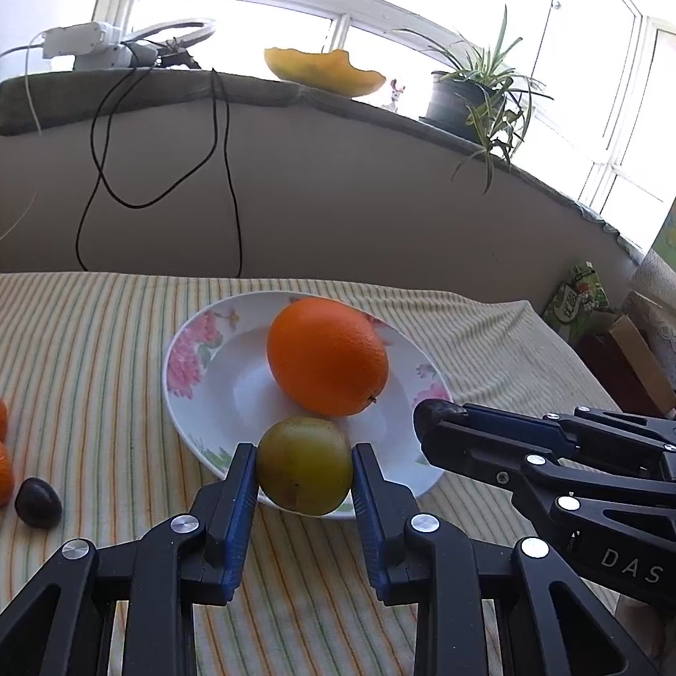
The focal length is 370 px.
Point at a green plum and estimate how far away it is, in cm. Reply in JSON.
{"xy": [305, 465], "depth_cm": 9.8}
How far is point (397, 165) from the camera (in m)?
0.47
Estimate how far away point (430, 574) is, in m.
0.06
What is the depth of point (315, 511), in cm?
10.0
